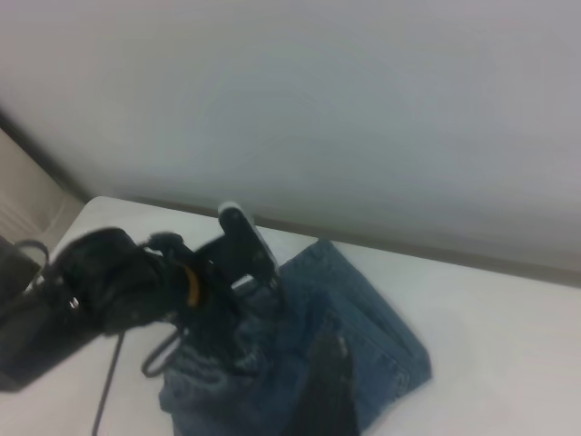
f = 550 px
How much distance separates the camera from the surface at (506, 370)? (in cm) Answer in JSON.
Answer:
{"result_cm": 57.5}
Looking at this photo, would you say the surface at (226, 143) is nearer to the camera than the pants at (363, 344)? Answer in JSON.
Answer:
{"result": false}
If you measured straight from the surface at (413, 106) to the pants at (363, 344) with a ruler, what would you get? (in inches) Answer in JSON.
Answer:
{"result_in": 10.6}
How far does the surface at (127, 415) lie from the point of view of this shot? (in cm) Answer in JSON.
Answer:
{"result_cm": 73.1}
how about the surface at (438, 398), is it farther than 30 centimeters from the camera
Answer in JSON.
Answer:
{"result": true}
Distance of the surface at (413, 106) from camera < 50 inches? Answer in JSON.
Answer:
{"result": true}
